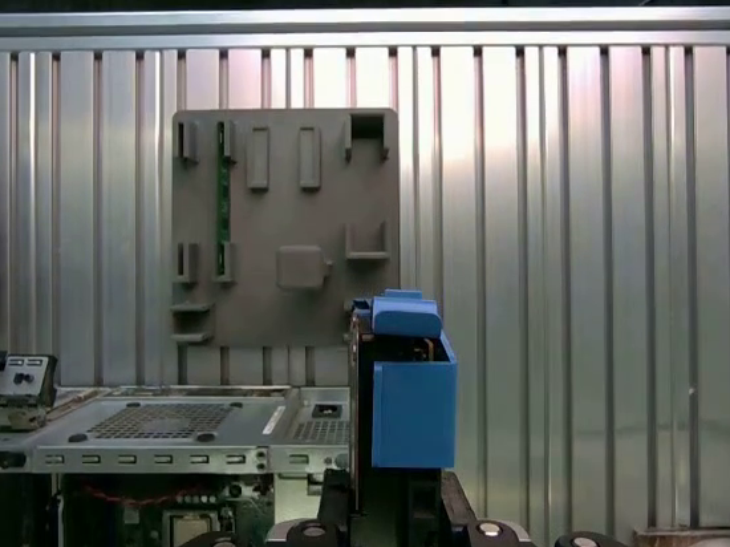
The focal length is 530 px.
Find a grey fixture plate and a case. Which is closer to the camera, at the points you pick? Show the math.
Grey fixture plate: pixel (287, 226), depth ≈ 47.8 cm
Case: pixel (173, 432), depth ≈ 34.0 cm
Comparison: 34.0 < 47.8
Closer: case
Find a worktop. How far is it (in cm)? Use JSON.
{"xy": [584, 213], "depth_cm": 48.8}
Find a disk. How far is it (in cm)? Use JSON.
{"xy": [412, 405], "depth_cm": 12.2}
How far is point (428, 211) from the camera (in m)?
0.487
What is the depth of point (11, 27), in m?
0.487
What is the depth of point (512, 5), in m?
1.318
